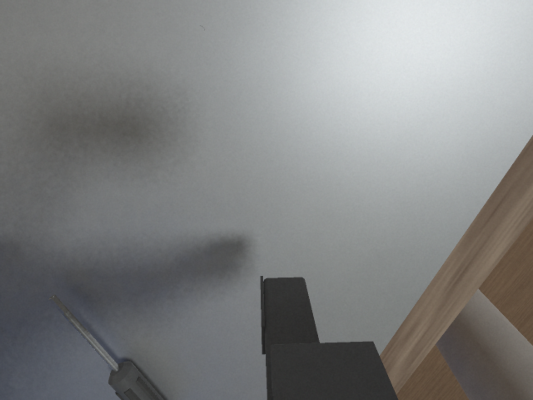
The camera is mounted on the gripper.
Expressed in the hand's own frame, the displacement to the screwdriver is 3 cm to the left, 8 cm down and 3 cm forward.
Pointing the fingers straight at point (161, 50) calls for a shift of 1 cm to the right and 7 cm up.
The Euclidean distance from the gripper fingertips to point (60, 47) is 9 cm.
